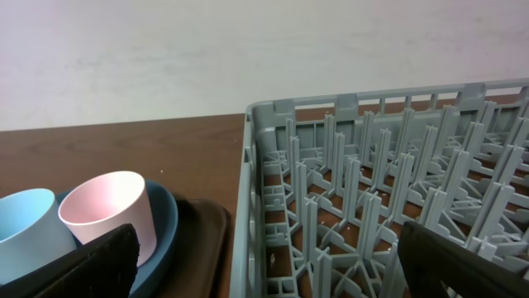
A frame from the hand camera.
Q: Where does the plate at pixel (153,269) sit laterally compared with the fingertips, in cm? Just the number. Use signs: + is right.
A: -9.3
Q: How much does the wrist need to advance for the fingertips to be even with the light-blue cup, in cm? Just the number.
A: 10.4
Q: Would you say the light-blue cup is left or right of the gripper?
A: left
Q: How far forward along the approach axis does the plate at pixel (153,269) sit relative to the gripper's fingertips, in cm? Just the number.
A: 9.1
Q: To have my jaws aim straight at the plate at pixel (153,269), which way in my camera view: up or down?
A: down
